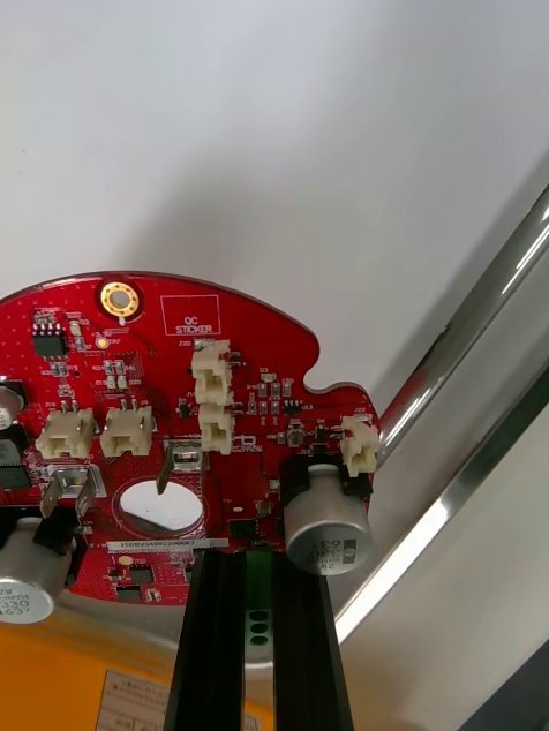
distance camera to the round red board at pixel <172, 387> ... 0.086 m
relative depth pixel <135, 208> wrt pixel <167, 322> ... 0.047 m
lens-to-pixel <23, 27> distance ... 0.108 m
pixel <257, 102> camera range ... 0.123 m
